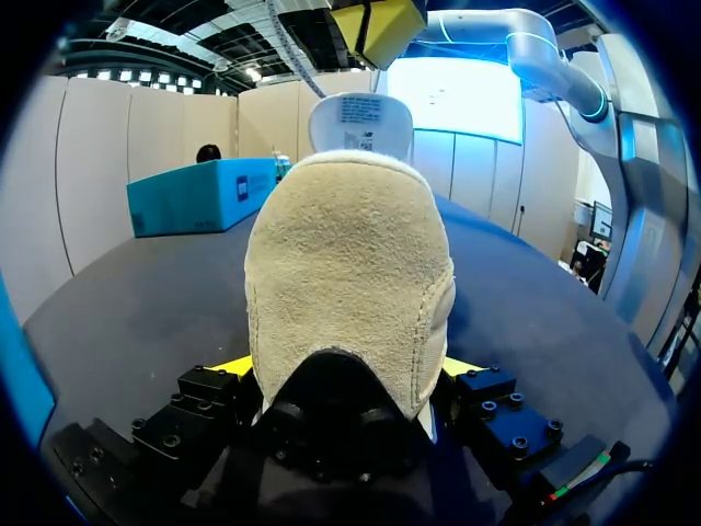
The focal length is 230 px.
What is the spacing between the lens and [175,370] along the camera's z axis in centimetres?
11.8

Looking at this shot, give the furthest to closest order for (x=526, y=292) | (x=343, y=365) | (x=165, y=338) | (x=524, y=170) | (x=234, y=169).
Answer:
(x=524, y=170), (x=234, y=169), (x=526, y=292), (x=165, y=338), (x=343, y=365)

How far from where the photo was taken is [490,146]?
1619mm

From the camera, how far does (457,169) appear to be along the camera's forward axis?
72.94 inches

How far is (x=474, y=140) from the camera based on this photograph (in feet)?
5.451

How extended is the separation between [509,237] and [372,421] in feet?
1.746

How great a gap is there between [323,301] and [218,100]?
123.28 inches

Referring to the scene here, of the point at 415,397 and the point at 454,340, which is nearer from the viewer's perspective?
the point at 415,397

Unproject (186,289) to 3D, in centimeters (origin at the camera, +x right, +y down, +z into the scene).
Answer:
(-18.1, 2.4, 21.3)

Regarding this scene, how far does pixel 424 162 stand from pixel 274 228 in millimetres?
2245

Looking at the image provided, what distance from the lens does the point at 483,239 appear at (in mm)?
400

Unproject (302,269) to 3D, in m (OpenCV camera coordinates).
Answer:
(-0.013, 0.000, 0.066)

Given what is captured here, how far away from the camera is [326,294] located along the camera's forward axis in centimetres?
6.6

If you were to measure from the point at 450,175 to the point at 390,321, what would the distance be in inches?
88.67

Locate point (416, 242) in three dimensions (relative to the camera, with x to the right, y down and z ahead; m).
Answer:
(0.020, -0.007, 0.065)

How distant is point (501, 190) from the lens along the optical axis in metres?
1.867

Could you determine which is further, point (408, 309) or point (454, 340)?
point (454, 340)

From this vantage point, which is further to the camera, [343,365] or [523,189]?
[523,189]

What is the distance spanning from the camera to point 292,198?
6.2 centimetres

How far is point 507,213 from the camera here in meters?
1.934

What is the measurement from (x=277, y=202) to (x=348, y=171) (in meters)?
0.023

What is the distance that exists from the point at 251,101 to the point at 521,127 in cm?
278.1

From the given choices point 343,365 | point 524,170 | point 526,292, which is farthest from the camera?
point 524,170
